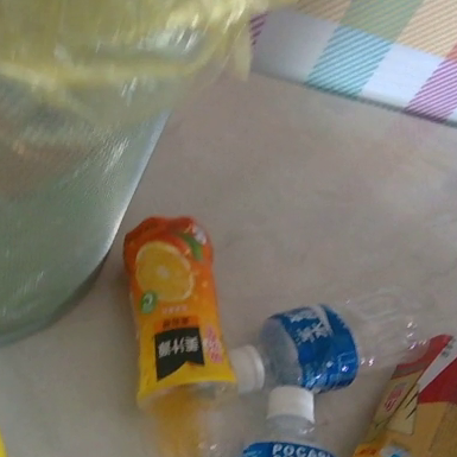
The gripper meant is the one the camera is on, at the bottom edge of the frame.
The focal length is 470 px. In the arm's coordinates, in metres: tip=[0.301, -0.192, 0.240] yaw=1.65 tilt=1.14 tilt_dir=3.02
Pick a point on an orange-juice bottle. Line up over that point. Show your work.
Orange-juice bottle: pixel (186, 380)
Where the gripper would land: below the image
Error right in the image ≈ 0.036 m
Error up in the image ≈ 0.081 m
Image right, in the arm's axes = (cos(yaw), sin(yaw)) = (cos(1.65), sin(1.65)) = (-0.079, 0.997)
Image up, in the arm's axes = (-sin(yaw), cos(yaw)) = (-0.997, -0.079)
Move = error right · image right + error up · image up = 0.036 · (-0.079, 0.997) + 0.081 · (-0.997, -0.079) = (-0.084, 0.029) m
Target = tip + move = (0.301, -0.192) + (-0.084, 0.029) = (0.217, -0.163) m
Distance to move = √((-0.084)² + 0.029²) = 0.089 m
Lined up already (within 0.02 m)? 0.089 ≥ 0.02, so no
